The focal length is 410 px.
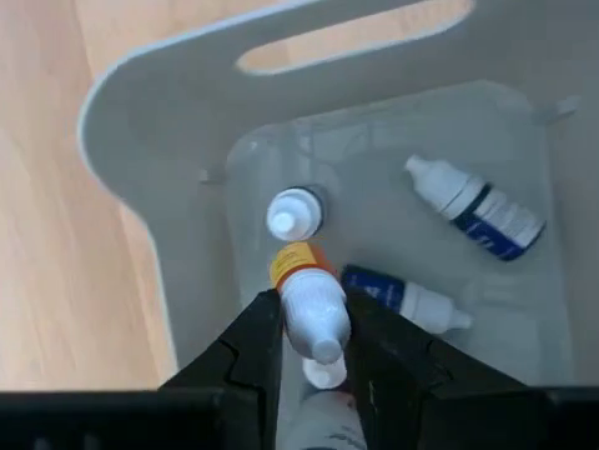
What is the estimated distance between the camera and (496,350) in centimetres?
15.5

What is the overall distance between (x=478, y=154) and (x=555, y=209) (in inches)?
1.27

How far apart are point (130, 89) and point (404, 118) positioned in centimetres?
9.9

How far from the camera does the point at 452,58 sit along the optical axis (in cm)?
13.0

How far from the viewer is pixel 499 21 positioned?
104 mm

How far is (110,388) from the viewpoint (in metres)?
0.192

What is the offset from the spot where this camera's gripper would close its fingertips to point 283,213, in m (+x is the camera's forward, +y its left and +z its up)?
(0.013, 0.007, 0.024)

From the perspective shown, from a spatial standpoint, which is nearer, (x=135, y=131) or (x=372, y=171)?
(x=135, y=131)

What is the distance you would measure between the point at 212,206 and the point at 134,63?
75mm

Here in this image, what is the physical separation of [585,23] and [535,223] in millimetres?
67

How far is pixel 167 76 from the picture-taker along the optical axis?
0.103 meters

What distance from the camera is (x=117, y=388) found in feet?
0.626

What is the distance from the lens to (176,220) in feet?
0.437

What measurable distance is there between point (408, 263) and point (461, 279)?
20mm

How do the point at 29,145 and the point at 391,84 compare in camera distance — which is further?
the point at 29,145

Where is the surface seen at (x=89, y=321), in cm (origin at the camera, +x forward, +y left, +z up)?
(19.1, 10.4, -4.8)

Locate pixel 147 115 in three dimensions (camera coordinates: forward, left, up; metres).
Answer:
(0.113, 0.043, 0.031)

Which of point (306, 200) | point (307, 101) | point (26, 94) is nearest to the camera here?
point (306, 200)

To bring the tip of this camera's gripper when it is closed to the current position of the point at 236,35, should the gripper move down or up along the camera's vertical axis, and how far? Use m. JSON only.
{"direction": "up", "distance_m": 0.064}

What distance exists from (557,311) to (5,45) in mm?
268

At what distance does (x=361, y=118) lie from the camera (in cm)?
15.8

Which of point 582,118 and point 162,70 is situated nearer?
point 162,70

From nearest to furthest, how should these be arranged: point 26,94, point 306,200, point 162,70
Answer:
point 162,70
point 306,200
point 26,94

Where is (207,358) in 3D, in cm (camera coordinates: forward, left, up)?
(6.7, 1.6, -2.3)

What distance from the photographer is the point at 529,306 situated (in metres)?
0.152

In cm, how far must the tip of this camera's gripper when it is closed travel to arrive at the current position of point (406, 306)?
4.9

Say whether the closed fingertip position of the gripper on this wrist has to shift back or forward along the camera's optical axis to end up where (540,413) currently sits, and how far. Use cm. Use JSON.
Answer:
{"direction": "back", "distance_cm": 7.1}
